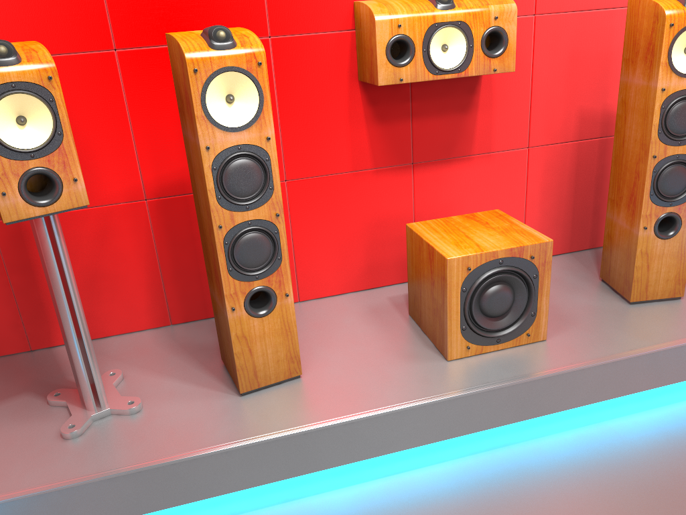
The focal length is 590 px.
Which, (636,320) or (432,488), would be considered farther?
(636,320)

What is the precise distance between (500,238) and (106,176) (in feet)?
4.37

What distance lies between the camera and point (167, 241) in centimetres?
216

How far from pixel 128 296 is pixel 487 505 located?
1419mm

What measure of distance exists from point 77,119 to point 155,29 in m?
0.39

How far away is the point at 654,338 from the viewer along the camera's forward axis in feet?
6.41

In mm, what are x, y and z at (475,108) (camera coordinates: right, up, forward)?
(510, 572, 2289)

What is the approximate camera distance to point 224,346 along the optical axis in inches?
73.8

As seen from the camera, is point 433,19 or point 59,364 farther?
point 59,364

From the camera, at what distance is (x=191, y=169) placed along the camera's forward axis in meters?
1.71

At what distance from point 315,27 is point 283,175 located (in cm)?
52

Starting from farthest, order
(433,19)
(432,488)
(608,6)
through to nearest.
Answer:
(608,6)
(433,19)
(432,488)

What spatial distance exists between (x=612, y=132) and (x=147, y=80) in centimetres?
185

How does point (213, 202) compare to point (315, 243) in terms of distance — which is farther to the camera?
point (315, 243)

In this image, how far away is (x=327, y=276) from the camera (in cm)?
238

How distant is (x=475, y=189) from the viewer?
7.91 ft

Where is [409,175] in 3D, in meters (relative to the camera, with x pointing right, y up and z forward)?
(0.26, 0.32, 2.32)

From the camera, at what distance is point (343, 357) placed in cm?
198

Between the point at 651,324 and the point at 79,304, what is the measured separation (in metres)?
1.83

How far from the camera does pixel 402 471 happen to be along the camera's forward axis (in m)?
1.82

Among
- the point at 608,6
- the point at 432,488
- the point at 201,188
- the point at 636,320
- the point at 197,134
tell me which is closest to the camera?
the point at 197,134

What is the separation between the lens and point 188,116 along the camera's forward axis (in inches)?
61.8

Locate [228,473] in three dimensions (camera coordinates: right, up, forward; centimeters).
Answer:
(-31, -59, 163)
